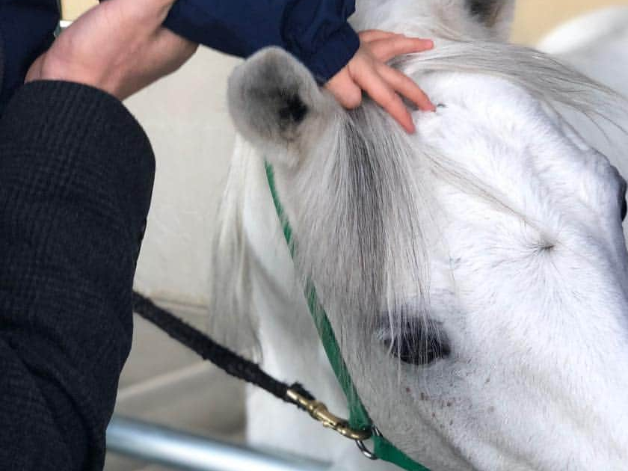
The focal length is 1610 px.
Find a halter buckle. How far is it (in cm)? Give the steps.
Position in the image: (326, 417)
Edge pixels: (285, 391), (365, 440)
Apparent size = √((365 − 285)² + (440 − 391)²) = 94 px
True size ≈ 8.5 cm
Distance from the camera = focal length × true size / apparent size = 1610 × 8.5 / 94 = 145.6 cm
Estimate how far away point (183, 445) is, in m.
1.53
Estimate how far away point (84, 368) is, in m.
1.06
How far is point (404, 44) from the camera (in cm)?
138.1
